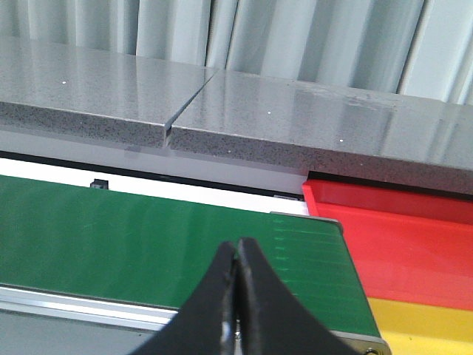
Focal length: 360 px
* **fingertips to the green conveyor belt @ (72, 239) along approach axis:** 16.8 cm
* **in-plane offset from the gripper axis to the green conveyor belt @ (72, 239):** left 14.0 cm; down 9.3 cm
